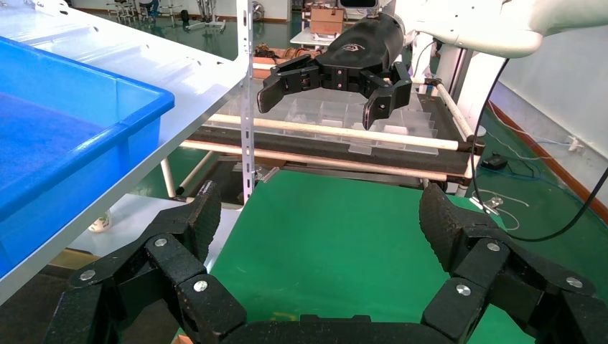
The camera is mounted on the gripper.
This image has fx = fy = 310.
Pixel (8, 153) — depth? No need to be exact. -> Around 0.31 m
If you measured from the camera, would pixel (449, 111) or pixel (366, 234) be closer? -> Pixel (366, 234)
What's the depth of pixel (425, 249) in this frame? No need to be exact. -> Around 0.63 m
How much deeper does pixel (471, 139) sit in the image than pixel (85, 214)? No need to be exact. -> Around 0.67 m
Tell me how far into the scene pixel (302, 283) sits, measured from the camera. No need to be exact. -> Around 0.55 m
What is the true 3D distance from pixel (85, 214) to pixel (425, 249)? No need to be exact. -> Around 0.58 m
